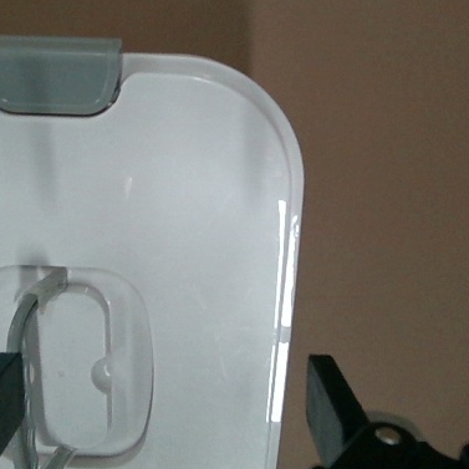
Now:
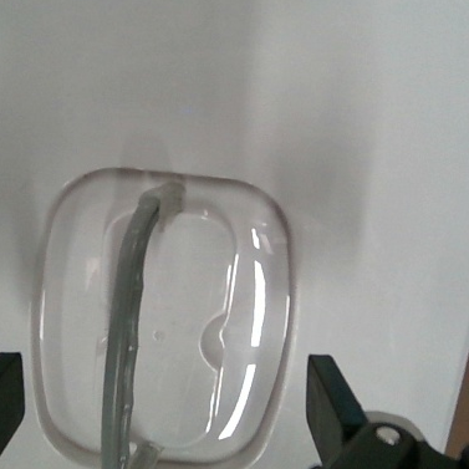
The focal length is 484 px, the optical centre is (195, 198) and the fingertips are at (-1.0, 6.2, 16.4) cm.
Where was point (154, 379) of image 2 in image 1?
[61, 403]
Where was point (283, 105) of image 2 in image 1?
[124, 217]
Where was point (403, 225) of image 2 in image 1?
[221, 293]
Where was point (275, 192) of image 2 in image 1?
[128, 275]
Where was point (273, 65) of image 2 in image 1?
[112, 191]
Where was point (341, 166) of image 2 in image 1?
[171, 256]
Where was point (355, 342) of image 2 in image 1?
[198, 371]
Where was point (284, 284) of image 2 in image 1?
[145, 334]
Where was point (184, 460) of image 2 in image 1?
[93, 455]
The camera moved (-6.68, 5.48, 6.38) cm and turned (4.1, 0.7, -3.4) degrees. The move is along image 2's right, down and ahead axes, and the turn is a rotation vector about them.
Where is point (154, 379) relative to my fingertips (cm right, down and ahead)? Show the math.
In image 1: (61, 403)
Lens distortion: small
Corrected for the turn = (61, 403) rotated by (-4.1, -0.7, 3.4) degrees = (37, 437)
Disparity in x = 37 - 154 = -117 px
Pixels from centre = 37 - 195 = -158 px
Depth = (focal length * move right - pixels from centre * move ahead) / disparity = (484 * (-6.68) - (-158) * 6.38) / (-117) = (-3233.12 - (-1008.04)) / (-117) = -2225.08 / (-117) = 19.0 cm
Right of the camera = (x - centre x) * depth / focal length = (154 - 195) * 19.0 / 484 = -1.6 cm
Down from the camera = (y - centre y) * depth / focal length = (379 - 198) * 19.0 / 484 = 7.1 cm
From the fingertips = (right, down, depth) - fingertips = (-1.6, 7.1, 19.0) - (-1.0, 6.2, 16.4) = (-0.6, 0.9, 2.6) cm
Between the fingers? no
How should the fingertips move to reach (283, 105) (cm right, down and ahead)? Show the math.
In image 1: (124, 217)
Lens distortion: small
Corrected for the turn = (124, 217) rotated by (-4.1, -0.7, 3.4) degrees = (116, 247)
Disparity in x = 116 - 283 = -167 px
Pixels from centre = 116 - 195 = -79 px
Depth = (focal length * move right - pixels from centre * move ahead) / disparity = (484 * (-6.68) - (-79) * 6.38) / (-167) = (-3233.12 - (-504.02)) / (-167) = -2729.1 / (-167) = 16.3 cm
Right of the camera = (x - centre x) * depth / focal length = (283 - 195) * 16.3 / 484 = 3.0 cm
Down from the camera = (y - centre y) * depth / focal length = (105 - 198) * 16.3 / 484 = -3.1 cm
From the fingertips = (right, down, depth) - fingertips = (3.0, -3.1, 16.3) - (-1.0, 6.2, 16.4) = (4.0, -9.3, -0.1) cm
Between the fingers? no
